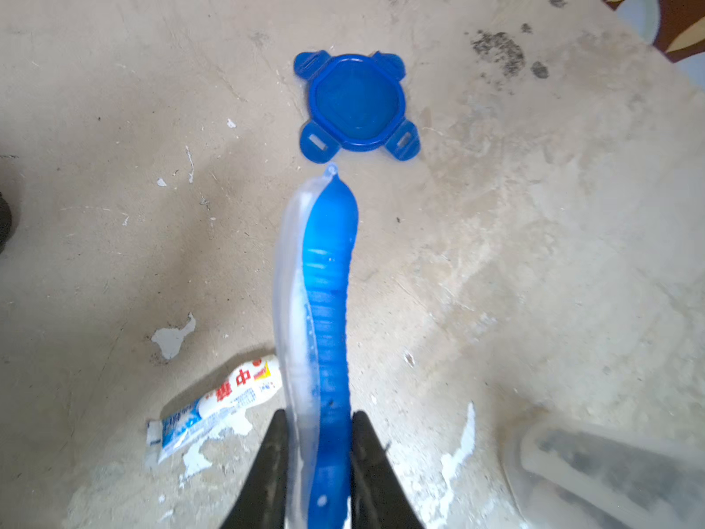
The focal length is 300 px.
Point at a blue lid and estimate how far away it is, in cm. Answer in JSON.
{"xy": [358, 102], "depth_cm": 25.7}
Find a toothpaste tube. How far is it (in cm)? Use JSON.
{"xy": [252, 384], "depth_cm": 19.6}
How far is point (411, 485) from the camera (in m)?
0.201
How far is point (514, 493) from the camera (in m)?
0.206
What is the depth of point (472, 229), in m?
0.249
